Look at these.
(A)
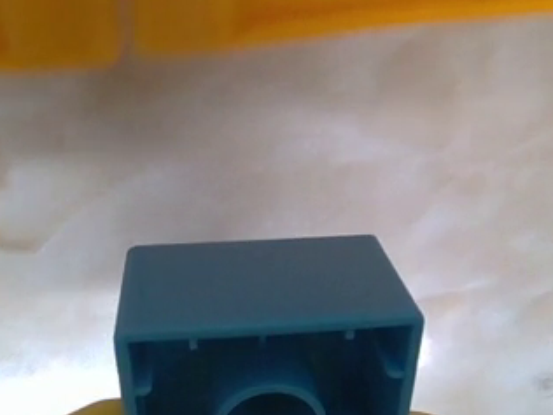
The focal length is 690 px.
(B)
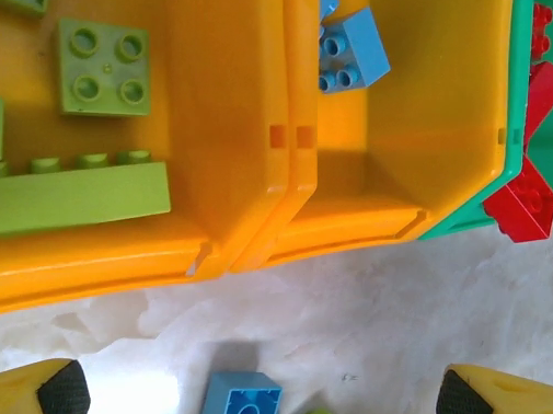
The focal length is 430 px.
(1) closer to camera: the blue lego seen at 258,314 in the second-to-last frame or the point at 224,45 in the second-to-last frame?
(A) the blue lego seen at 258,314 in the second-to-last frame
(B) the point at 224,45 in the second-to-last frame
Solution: A
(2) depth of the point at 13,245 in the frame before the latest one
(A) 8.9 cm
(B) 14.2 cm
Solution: B
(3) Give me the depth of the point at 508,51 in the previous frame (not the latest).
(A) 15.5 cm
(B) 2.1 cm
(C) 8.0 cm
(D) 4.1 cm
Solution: A
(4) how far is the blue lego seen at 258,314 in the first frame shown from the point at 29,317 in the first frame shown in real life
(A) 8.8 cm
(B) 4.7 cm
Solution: A
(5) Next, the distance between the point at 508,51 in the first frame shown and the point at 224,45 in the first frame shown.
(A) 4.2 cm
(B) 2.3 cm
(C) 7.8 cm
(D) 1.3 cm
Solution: C
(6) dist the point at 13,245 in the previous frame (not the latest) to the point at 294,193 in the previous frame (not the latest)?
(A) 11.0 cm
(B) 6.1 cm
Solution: B
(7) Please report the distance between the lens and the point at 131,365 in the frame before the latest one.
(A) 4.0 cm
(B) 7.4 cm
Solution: B
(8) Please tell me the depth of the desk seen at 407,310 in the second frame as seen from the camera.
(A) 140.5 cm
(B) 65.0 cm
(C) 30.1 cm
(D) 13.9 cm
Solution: C
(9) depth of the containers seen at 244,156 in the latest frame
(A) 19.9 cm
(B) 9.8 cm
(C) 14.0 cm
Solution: C
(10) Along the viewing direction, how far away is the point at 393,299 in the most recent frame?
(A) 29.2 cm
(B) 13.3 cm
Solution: A
